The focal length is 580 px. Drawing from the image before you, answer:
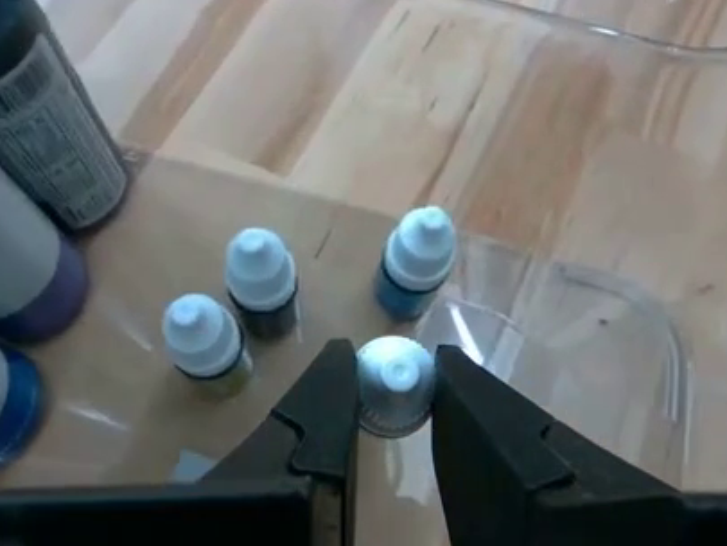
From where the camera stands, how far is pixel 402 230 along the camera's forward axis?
14.5cm

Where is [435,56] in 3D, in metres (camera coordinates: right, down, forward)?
(0.027, -0.082, 0.220)

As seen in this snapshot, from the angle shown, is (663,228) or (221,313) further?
(663,228)

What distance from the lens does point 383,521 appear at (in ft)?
0.521

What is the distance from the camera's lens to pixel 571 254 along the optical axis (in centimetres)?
19.3

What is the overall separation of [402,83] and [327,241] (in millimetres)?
70

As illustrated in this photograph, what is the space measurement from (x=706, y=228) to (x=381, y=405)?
0.522 feet

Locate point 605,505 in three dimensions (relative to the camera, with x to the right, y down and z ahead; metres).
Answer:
(0.020, 0.019, 0.048)

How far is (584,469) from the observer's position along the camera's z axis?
0.064 m

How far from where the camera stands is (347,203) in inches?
7.66

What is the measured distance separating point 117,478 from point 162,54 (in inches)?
5.82

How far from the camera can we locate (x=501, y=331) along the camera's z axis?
0.595ft

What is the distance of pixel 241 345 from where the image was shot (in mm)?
146

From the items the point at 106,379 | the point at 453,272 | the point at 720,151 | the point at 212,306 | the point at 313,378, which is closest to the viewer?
the point at 313,378

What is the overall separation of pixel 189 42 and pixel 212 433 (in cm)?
14.3

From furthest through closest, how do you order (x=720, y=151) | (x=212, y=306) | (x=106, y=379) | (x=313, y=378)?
1. (x=720, y=151)
2. (x=106, y=379)
3. (x=212, y=306)
4. (x=313, y=378)

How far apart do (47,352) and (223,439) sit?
59 mm

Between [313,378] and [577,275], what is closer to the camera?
[313,378]

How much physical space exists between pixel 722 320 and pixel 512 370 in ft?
0.240

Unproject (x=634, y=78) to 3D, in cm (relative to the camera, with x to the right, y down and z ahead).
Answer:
(10.3, -7.4, 22.2)

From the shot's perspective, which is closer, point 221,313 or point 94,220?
point 221,313

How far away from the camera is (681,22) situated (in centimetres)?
23.4

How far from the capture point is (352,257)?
0.188 meters
